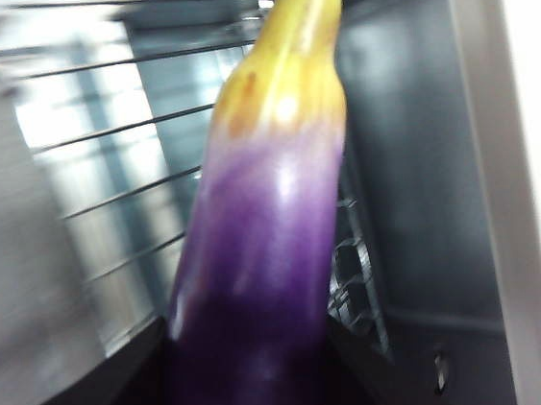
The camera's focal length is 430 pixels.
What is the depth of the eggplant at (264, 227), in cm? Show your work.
Actual span: about 3.3 cm
Opposite edges: (190, 222), (334, 233)
Span in the image = sqrt((334 - 190)^2 + (233 - 222)^2) = 144 px
Distance from the camera = focal length * actual span / span in the image = 430 * 3.3 / 144 = 9.9 cm
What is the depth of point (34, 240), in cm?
20.7
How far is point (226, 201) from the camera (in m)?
0.10
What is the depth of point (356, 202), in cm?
35.0
